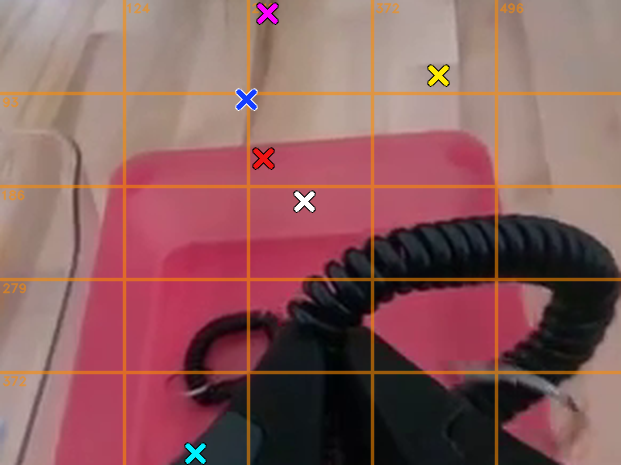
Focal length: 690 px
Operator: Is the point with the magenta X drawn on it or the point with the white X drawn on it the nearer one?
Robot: point with the white X drawn on it
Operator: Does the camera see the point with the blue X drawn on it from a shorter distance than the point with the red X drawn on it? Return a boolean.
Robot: false
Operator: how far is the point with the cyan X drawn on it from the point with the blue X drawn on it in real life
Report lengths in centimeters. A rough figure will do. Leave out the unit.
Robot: 43
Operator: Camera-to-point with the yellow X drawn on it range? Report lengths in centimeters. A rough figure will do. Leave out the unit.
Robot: 47
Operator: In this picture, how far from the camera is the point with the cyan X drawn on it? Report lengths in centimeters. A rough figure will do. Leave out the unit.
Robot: 7
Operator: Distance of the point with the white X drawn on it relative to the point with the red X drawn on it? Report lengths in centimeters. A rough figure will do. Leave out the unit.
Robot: 4
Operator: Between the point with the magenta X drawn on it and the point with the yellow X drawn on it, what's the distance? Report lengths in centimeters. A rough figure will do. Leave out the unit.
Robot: 15
